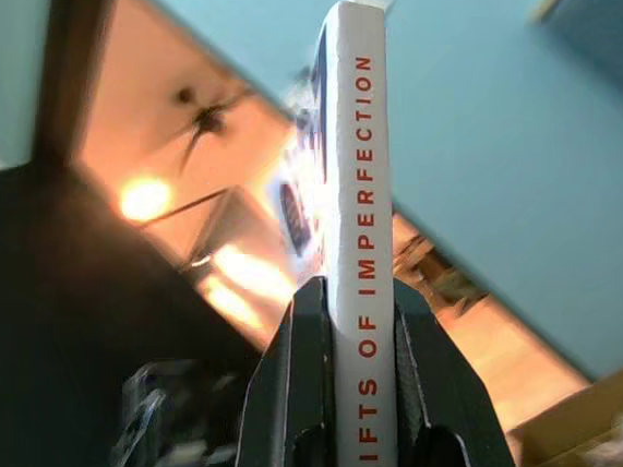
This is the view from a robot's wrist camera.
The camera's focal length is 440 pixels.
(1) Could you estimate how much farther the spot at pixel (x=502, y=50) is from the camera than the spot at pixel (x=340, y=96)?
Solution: Roughly 72.3 centimetres farther from the camera.
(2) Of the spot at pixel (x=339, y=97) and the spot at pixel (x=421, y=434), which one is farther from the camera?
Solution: That would be the spot at pixel (x=339, y=97).
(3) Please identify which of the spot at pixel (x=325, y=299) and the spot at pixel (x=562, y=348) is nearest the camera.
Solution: I'd say the spot at pixel (x=325, y=299).
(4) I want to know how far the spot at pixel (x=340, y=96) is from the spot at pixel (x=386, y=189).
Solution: That's roughly 2.2 centimetres.
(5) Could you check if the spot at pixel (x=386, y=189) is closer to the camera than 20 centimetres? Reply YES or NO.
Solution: YES.
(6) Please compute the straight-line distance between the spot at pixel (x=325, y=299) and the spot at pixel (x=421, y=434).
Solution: Looks like 3.3 centimetres.
